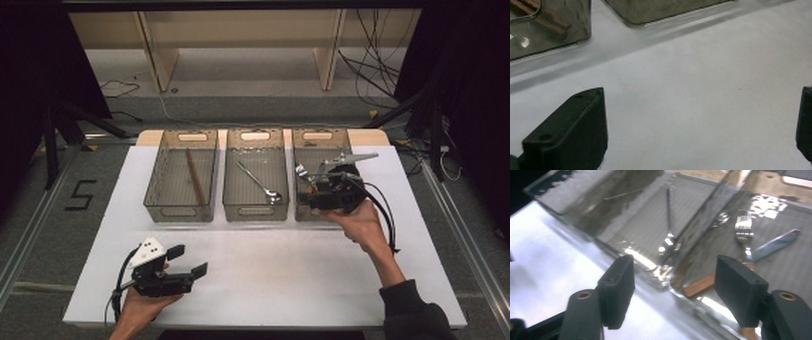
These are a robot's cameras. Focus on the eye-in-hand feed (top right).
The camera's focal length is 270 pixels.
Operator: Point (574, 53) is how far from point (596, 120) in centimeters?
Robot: 11.9
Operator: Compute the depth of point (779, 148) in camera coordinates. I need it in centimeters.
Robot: 16.7
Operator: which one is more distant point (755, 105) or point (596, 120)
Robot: point (755, 105)
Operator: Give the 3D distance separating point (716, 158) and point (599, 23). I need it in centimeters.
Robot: 14.5
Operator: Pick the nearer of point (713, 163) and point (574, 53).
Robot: point (713, 163)
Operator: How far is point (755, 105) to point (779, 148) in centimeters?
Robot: 3.7
